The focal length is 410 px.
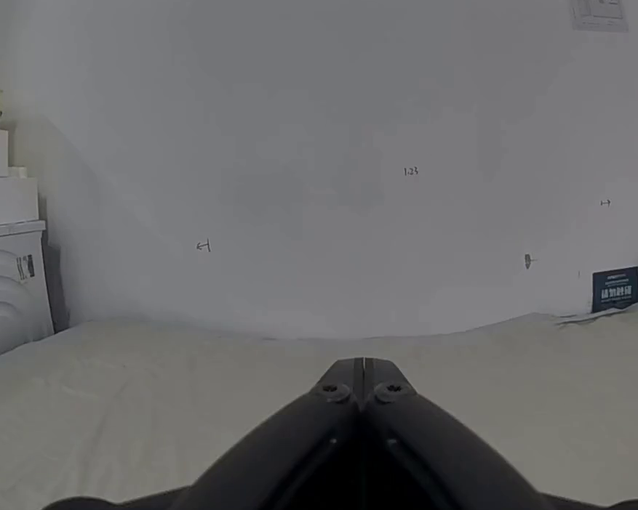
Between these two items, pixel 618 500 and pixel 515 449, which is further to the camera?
pixel 515 449

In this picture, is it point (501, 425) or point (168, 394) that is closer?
point (501, 425)

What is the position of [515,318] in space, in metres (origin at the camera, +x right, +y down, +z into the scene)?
(0.578, 0.207, 1.138)

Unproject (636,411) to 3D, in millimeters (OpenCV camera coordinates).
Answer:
(518, 293, 531)

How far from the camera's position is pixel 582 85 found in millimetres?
1000

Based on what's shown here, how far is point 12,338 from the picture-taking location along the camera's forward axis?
1081mm

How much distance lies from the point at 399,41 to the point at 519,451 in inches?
42.26

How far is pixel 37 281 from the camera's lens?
1.219m

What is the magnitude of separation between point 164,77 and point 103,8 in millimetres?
425

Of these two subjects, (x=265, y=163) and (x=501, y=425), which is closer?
(x=501, y=425)

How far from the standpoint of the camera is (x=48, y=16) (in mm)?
1242

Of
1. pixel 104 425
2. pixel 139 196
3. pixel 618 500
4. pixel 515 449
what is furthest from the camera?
pixel 139 196

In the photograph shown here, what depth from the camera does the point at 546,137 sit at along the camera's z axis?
3.439ft

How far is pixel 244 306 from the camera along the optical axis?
1269 millimetres

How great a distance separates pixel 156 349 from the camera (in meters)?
1.075

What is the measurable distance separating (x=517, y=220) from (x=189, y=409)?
0.978 m

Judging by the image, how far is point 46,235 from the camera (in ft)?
4.529

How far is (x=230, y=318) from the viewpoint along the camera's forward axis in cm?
128.4

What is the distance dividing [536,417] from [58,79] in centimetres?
176.9

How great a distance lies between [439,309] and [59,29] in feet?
5.603

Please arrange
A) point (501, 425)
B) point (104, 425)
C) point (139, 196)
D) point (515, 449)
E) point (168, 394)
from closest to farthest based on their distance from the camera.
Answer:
point (515, 449) < point (501, 425) < point (104, 425) < point (168, 394) < point (139, 196)

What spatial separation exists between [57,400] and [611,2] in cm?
187.2

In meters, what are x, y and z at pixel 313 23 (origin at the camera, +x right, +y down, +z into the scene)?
(-0.029, -0.687, 1.098)
